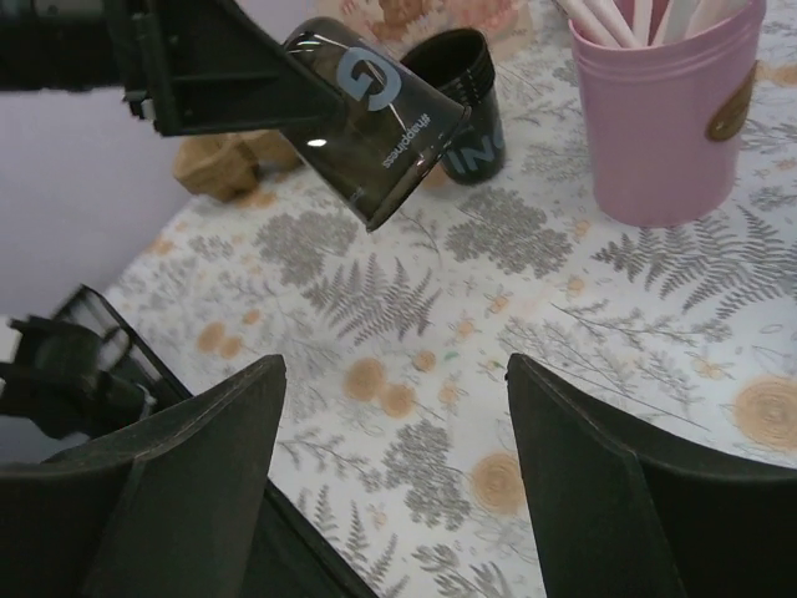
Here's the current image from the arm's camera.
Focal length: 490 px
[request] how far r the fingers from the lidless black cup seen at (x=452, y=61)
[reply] 0.389 meters, roughly.
